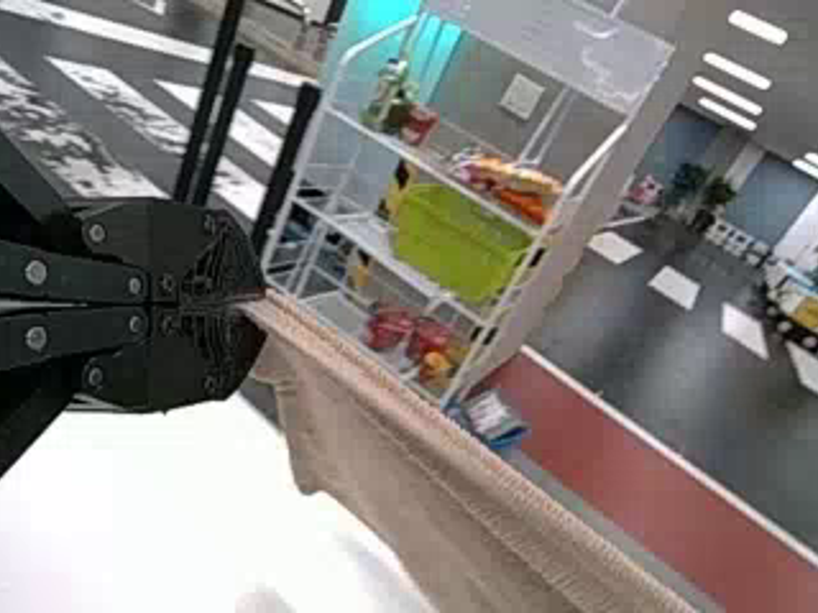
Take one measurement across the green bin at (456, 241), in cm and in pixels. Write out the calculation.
True size ≈ 34.5 cm
Edges: (402, 208), (510, 276)
Size in the image = √((510 − 402)² + (276 − 208)²) = 128 px
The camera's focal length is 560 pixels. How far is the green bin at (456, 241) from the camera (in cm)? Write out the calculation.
Depth = focal length × true size / size in the image = 560 × 34.5 / 128 = 150.9 cm
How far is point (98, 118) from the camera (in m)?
3.06
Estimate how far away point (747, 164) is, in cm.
850.1
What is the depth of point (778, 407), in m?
4.51
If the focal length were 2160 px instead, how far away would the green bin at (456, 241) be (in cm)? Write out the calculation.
Depth = focal length × true size / size in the image = 2160 × 34.5 / 128 = 582.2 cm
